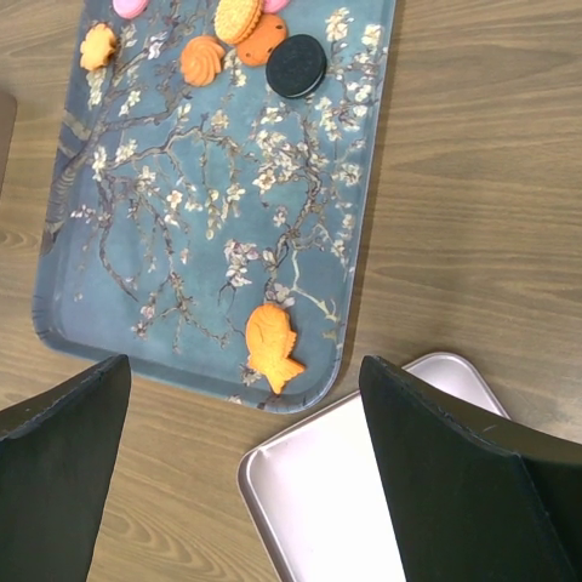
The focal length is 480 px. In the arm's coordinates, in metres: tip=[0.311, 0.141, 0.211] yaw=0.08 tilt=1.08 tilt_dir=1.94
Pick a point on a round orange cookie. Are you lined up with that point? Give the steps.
Round orange cookie: at (204, 53)
Spot straight below the gripper: (377, 348)
Offset right in the image ≈ -0.128 m
Offset up in the image ≈ 0.243 m
Image right, in the arm's axes = (cos(yaw), sin(yaw)) = (cos(0.08), sin(0.08)) = (0.997, 0.080)
Image up, in the arm's axes = (-sin(yaw), cos(yaw)) = (-0.080, 0.997)
Move = offset right · image right + offset up · image up = -0.128 · (0.997, 0.080) + 0.243 · (-0.080, 0.997) = (-0.147, 0.232) m
Goal = tip + move = (0.311, 0.141) + (-0.147, 0.232) = (0.164, 0.373) m
Length of the move = √((-0.147)² + 0.232²) = 0.275 m
Lined up (within 0.02 m)? 0.275 ≥ 0.02, so no
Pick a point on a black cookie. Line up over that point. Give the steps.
Black cookie: at (297, 60)
Spot straight below the gripper: (377, 348)
Offset right in the image ≈ -0.047 m
Offset up in the image ≈ 0.213 m
Image right, in the arm's axes = (cos(yaw), sin(yaw)) = (cos(0.08), sin(0.08)) = (0.997, 0.080)
Image up, in the arm's axes = (-sin(yaw), cos(yaw)) = (-0.080, 0.997)
Move = offset right · image right + offset up · image up = -0.047 · (0.997, 0.080) + 0.213 · (-0.080, 0.997) = (-0.064, 0.209) m
Goal = tip + move = (0.311, 0.141) + (-0.064, 0.209) = (0.247, 0.350) m
Length of the move = √((-0.064)² + 0.209²) = 0.219 m
Lined up already (within 0.02 m)? 0.219 ≥ 0.02, so no
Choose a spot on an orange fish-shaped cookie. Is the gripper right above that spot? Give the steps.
Orange fish-shaped cookie: at (270, 338)
Spot straight below the gripper: (377, 348)
Offset right in the image ≈ -0.071 m
Offset up in the image ≈ 0.008 m
Image right, in the arm's axes = (cos(yaw), sin(yaw)) = (cos(0.08), sin(0.08)) = (0.997, 0.080)
Image up, in the arm's axes = (-sin(yaw), cos(yaw)) = (-0.080, 0.997)
Move = offset right · image right + offset up · image up = -0.071 · (0.997, 0.080) + 0.008 · (-0.080, 0.997) = (-0.071, 0.002) m
Goal = tip + move = (0.311, 0.141) + (-0.071, 0.002) = (0.240, 0.143) m
Length of the move = √((-0.071)² + 0.002²) = 0.071 m
Lined up (within 0.02 m)? 0.071 ≥ 0.02, so no
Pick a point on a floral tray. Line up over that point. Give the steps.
Floral tray: at (209, 203)
Spot straight below the gripper: (377, 348)
Offset right in the image ≈ -0.130 m
Offset up in the image ≈ 0.119 m
Image right, in the arm's axes = (cos(yaw), sin(yaw)) = (cos(0.08), sin(0.08)) = (0.997, 0.080)
Image up, in the arm's axes = (-sin(yaw), cos(yaw)) = (-0.080, 0.997)
Move = offset right · image right + offset up · image up = -0.130 · (0.997, 0.080) + 0.119 · (-0.080, 0.997) = (-0.139, 0.108) m
Goal = tip + move = (0.311, 0.141) + (-0.139, 0.108) = (0.172, 0.249) m
Length of the move = √((-0.139)² + 0.108²) = 0.176 m
Lined up already (within 0.02 m)? 0.176 ≥ 0.02, so no
